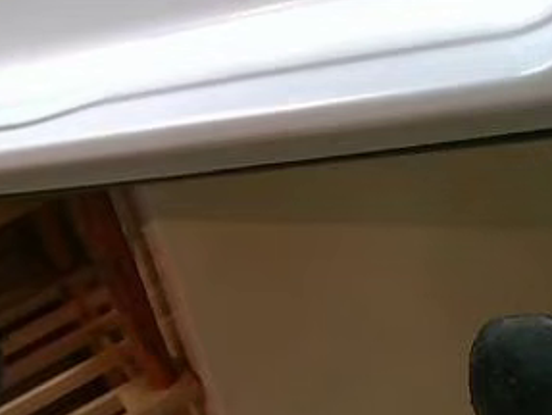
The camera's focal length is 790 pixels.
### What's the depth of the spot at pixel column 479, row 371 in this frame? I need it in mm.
107 mm

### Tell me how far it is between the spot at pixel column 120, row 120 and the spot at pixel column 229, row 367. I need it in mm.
309 mm

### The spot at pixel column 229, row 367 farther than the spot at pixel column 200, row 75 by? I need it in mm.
281 mm

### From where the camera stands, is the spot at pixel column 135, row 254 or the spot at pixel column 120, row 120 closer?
The spot at pixel column 120, row 120

